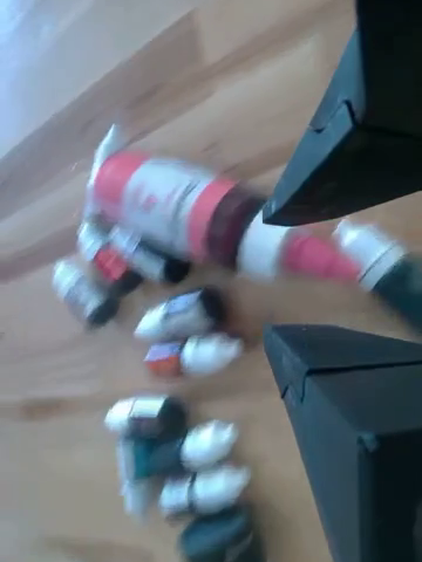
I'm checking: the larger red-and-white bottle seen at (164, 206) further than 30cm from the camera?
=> No.
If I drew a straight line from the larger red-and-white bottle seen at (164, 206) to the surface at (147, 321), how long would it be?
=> Around 6.1cm.
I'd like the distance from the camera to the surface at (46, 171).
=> Around 25.5cm.
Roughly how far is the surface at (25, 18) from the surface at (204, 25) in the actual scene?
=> Around 14.9cm.
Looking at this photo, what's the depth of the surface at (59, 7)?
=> Around 24.1cm.
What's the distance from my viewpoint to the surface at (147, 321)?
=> Around 18.9cm.
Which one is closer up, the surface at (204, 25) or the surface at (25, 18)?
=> The surface at (204, 25).
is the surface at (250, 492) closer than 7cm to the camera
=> No.
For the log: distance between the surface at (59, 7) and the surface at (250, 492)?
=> Around 29.9cm.
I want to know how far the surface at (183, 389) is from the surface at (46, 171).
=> Around 16.9cm.
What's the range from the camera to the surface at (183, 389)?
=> Around 19.9cm.
